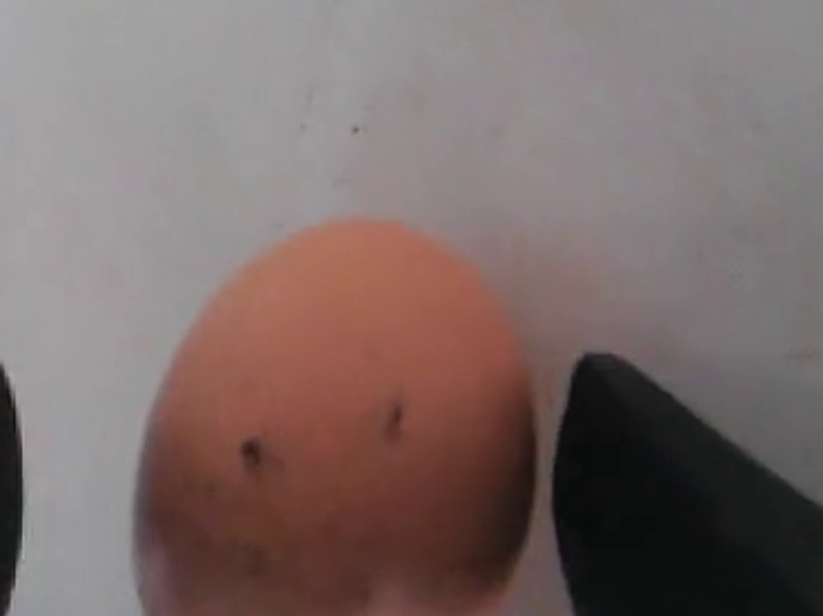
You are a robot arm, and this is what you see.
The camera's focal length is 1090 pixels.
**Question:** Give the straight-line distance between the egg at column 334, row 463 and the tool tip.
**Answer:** 2.3 centimetres

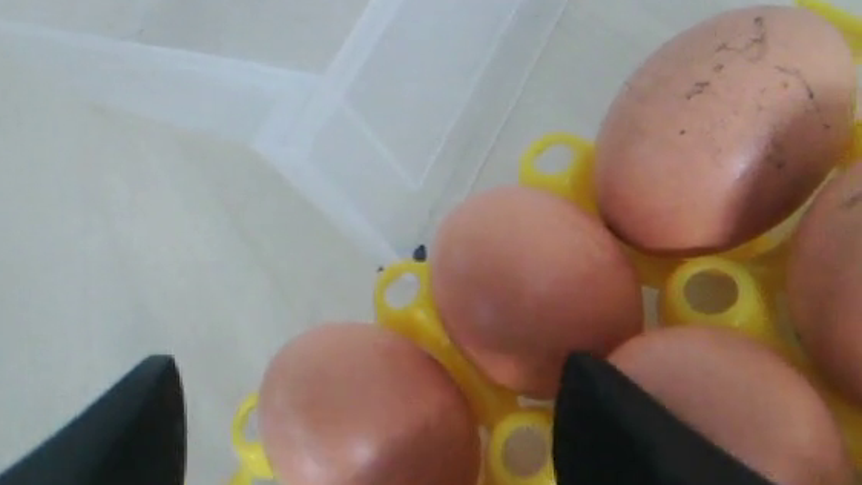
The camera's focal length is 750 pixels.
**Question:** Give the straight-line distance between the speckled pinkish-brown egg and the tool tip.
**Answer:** 3.2 centimetres

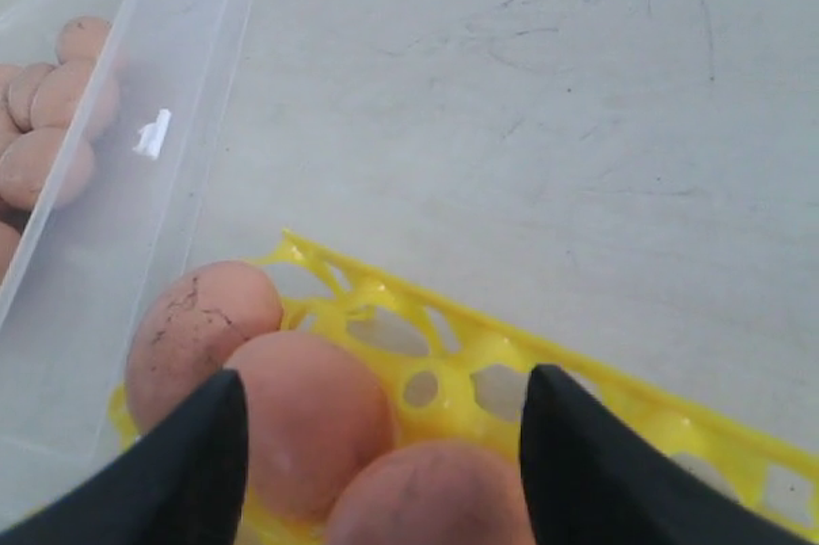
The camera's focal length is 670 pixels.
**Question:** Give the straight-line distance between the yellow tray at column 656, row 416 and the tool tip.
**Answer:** 8.8 centimetres

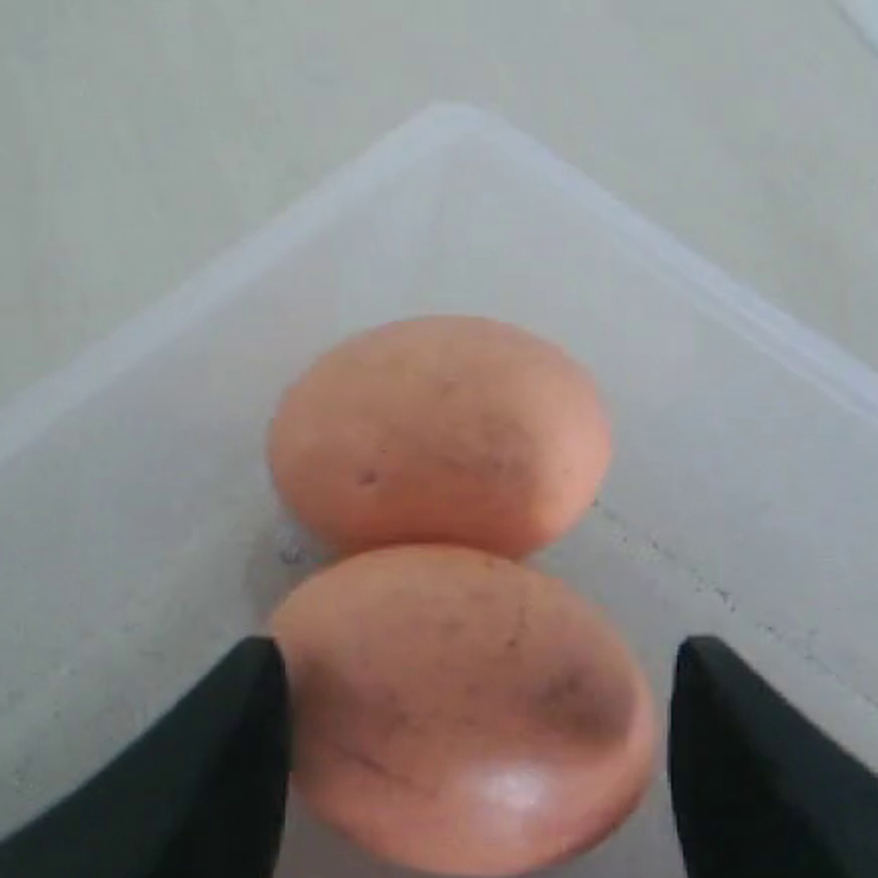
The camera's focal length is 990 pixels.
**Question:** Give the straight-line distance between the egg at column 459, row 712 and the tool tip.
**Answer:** 0.9 centimetres

